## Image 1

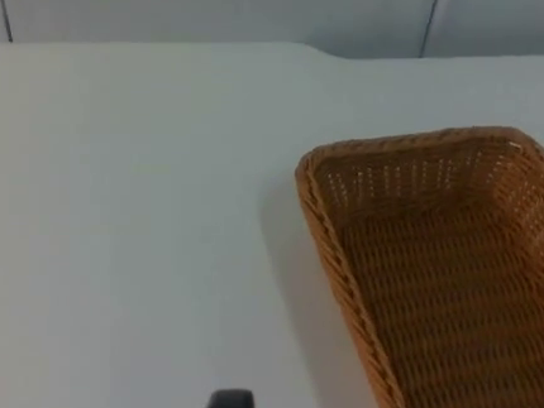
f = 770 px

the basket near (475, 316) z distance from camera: 53.7 cm
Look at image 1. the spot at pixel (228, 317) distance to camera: 52.8 cm
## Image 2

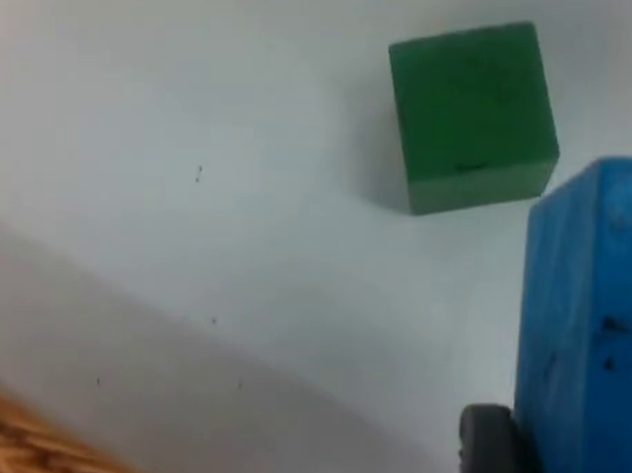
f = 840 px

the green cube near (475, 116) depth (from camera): 26.7 cm
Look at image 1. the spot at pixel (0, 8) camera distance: 69.6 cm
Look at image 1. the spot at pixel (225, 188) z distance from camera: 61.0 cm
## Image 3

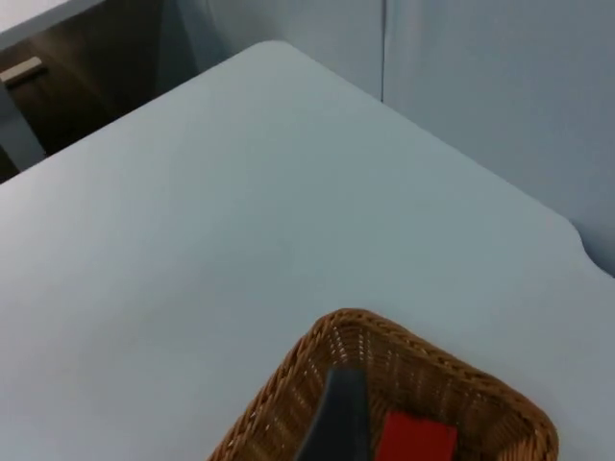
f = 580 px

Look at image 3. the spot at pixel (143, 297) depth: 57.7 cm
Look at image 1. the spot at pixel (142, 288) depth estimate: 53.7 cm
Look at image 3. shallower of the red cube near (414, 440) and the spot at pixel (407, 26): the red cube near (414, 440)
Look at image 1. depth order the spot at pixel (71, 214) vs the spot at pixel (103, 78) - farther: the spot at pixel (103, 78)
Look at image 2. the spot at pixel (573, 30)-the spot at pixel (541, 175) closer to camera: the spot at pixel (541, 175)
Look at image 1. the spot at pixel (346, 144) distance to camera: 56.2 cm
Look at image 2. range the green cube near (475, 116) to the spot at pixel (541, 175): 3.3 cm
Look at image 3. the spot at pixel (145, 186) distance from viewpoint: 67.2 cm
